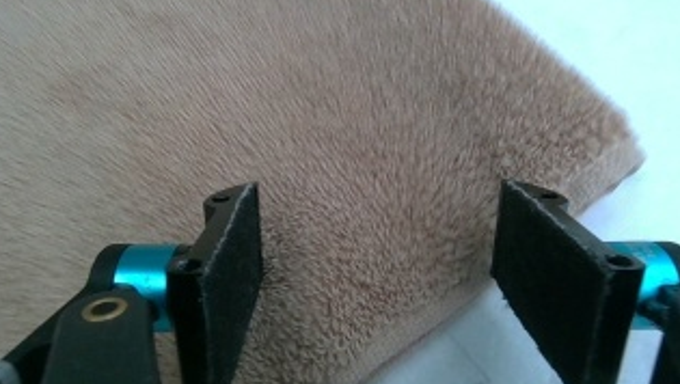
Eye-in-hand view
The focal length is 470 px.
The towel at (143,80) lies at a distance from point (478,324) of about 111 mm.
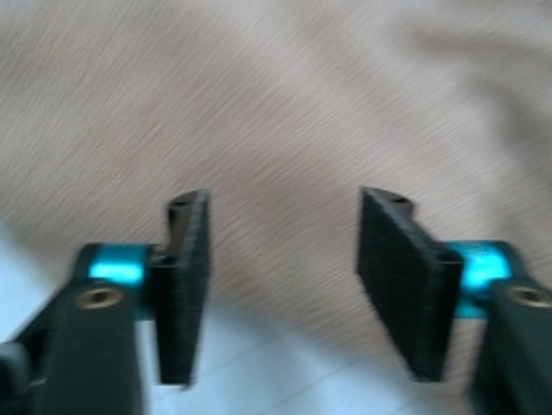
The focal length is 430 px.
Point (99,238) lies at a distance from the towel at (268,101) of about 109 mm.
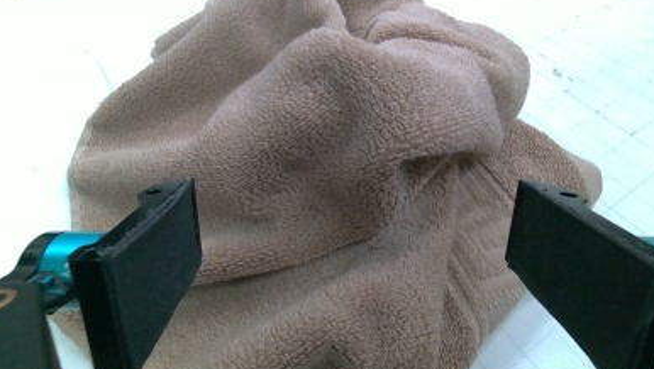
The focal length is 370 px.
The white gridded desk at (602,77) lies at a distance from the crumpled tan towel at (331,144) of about 244 mm.
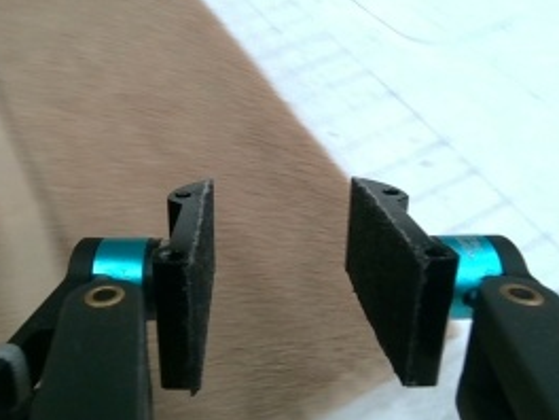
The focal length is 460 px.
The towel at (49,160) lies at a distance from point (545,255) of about 217 mm.
